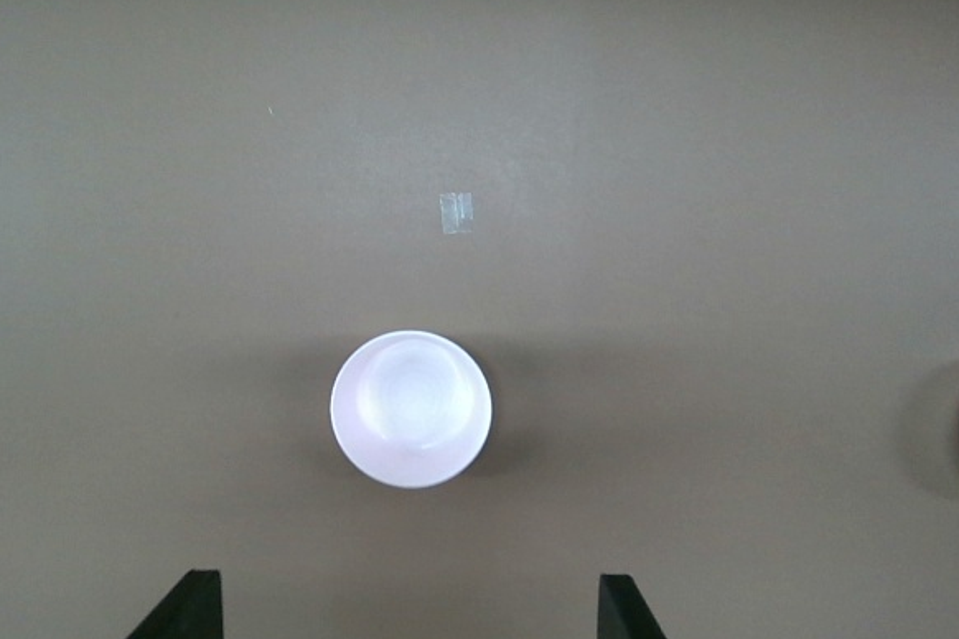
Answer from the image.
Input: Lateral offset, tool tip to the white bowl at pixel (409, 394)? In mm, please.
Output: left: 26
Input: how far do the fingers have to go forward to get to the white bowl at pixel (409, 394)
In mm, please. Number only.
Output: 351
